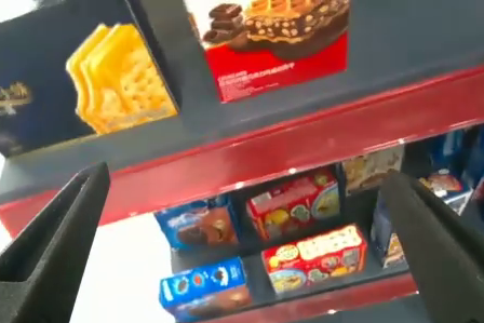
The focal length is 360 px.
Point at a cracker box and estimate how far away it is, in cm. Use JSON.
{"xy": [273, 41], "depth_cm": 23.0}
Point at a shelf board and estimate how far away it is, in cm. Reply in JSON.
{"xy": [437, 77], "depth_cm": 23.9}
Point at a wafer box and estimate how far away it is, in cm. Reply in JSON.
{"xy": [48, 77], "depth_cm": 23.9}
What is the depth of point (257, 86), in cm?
25.9
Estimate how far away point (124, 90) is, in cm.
25.2
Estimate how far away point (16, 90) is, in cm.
24.6
